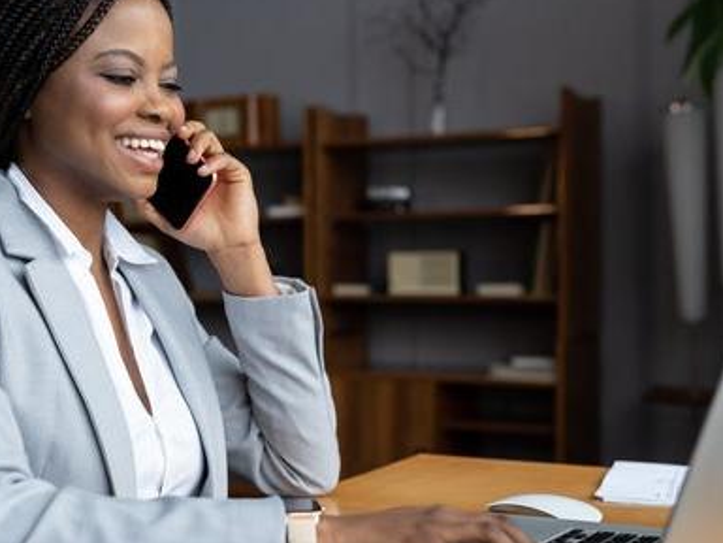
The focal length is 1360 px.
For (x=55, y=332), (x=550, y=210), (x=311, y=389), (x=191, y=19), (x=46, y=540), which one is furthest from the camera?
(x=191, y=19)

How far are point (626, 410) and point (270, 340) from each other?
3.94 metres

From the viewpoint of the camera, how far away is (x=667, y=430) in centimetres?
547

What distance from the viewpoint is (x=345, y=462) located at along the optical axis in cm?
547

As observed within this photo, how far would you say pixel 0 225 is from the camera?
5.07 ft

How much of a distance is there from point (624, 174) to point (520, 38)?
70 centimetres

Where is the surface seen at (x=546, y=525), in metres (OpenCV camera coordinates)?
(0.20, 0.28, 1.52)

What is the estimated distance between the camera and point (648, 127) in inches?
214

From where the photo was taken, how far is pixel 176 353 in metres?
1.72

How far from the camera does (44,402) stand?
146 cm

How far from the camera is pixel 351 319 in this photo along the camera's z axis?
5814 millimetres

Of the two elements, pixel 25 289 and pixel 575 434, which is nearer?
pixel 25 289

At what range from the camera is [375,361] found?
19.6ft

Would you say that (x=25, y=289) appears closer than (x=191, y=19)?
Yes

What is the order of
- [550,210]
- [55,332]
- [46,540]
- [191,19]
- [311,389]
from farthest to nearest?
[191,19], [550,210], [311,389], [55,332], [46,540]

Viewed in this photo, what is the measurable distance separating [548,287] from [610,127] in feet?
2.40

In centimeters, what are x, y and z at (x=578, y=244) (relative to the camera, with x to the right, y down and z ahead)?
(82, -10, 524)

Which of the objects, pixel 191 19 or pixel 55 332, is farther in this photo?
pixel 191 19

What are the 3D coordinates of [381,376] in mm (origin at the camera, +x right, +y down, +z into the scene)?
(77, 414, 5386)

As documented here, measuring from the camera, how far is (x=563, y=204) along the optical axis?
506cm

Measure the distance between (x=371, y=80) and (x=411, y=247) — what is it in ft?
2.46

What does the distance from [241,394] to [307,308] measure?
16 cm

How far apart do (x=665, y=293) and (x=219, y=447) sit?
397 centimetres
